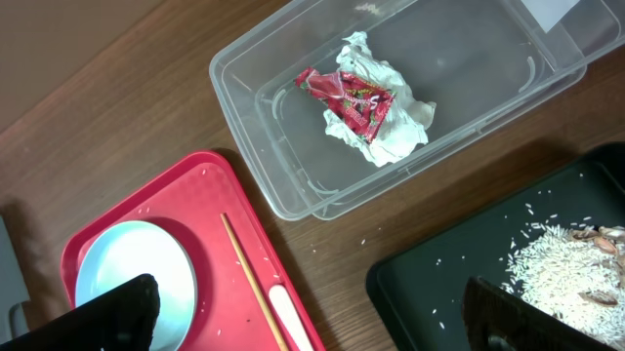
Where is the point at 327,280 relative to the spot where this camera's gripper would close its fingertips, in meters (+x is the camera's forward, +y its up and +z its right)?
(0.264, -0.085, 0.021)

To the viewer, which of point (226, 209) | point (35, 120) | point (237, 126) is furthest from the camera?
point (35, 120)

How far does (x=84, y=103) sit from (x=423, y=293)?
54.6cm

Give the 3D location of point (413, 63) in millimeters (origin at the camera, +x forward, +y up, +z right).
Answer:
(360, 127, 119)

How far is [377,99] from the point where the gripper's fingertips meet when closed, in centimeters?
24.6

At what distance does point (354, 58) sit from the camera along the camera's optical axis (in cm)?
34.8

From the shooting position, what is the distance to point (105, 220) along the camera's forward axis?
437 millimetres

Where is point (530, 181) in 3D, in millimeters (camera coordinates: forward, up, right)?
(317, -7, 224)

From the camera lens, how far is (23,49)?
53.5 cm

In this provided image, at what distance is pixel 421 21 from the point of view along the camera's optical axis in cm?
36.4

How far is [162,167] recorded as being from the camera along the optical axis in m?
0.434

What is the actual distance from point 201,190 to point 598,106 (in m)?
0.446

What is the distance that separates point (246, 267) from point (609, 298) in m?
0.361

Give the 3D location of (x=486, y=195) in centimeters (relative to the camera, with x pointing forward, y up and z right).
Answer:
(32.7, -2.2, 18.4)

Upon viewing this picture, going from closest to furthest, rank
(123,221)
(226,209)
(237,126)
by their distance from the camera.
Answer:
1. (237,126)
2. (226,209)
3. (123,221)

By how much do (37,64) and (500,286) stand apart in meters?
0.738

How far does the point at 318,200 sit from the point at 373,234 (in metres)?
0.073

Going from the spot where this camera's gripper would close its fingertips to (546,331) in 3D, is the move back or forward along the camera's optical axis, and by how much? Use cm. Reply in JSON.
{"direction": "back", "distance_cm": 3.2}

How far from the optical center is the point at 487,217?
1.059 ft

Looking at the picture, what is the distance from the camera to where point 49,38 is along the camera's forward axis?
52.3cm

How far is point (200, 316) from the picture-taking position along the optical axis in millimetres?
391

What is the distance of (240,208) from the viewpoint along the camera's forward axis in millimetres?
394

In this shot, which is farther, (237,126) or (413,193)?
(413,193)

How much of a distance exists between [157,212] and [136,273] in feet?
0.284

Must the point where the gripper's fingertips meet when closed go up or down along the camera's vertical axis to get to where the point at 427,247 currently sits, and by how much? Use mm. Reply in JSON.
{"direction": "down", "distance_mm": 42}

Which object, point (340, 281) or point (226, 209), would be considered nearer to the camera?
point (340, 281)

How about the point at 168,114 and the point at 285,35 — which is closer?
the point at 285,35
